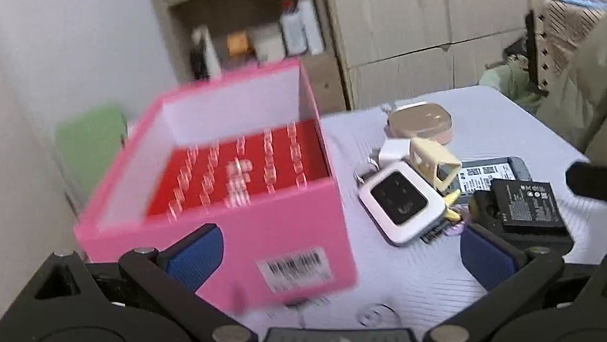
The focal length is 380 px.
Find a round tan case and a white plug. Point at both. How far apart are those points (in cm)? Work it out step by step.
Round tan case: at (420, 121), depth ~ 46.3 cm
White plug: at (393, 148), depth ~ 43.4 cm
Difference across the image ~ 5.1 cm
Depth difference = 46.3 - 43.4 = 2.9 cm
Straight-line distance = sqrt(difference across the image**2 + depth difference**2) = sqrt(5.1**2 + 2.9**2) = 5.9 cm
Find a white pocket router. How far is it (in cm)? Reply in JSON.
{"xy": [400, 204], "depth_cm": 34.9}
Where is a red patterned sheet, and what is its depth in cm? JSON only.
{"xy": [241, 172], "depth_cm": 42.9}
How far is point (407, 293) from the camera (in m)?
0.281
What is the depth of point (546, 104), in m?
0.651
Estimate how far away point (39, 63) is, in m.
1.219
